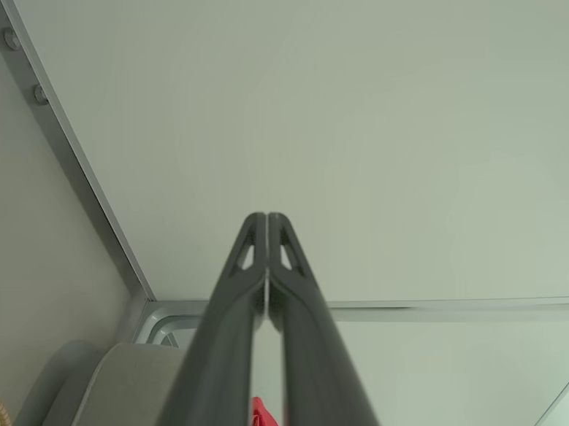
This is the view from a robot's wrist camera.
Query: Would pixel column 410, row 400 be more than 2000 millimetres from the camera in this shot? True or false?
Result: false
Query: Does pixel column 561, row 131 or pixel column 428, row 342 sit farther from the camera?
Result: Pixel column 428, row 342, I'd say.
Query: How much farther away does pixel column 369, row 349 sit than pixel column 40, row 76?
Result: Something like 418 millimetres.
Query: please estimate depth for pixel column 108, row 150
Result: The depth is 632 millimetres.
